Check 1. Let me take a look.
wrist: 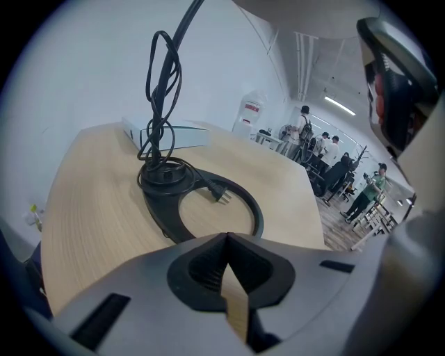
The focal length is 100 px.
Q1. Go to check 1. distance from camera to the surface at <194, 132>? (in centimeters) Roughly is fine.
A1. 31

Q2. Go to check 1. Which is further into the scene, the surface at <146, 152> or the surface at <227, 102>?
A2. surface at <227, 102>

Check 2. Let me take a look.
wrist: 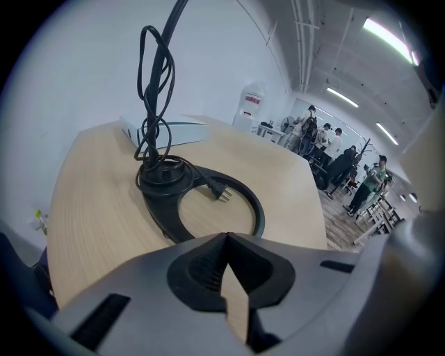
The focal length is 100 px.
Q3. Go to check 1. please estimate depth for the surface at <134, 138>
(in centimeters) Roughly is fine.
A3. 22

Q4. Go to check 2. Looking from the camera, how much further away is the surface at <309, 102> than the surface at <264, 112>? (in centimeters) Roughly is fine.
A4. 91

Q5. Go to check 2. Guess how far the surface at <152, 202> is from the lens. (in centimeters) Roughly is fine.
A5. 12

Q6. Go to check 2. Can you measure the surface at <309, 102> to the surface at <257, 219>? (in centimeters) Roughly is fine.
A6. 553

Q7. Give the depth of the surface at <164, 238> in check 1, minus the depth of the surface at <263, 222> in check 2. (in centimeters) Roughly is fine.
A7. -4

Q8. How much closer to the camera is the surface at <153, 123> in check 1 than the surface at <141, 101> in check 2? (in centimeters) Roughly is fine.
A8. 36

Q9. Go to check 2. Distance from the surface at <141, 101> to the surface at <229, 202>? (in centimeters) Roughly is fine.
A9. 82

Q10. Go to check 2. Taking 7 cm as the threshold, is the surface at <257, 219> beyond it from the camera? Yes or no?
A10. Yes.

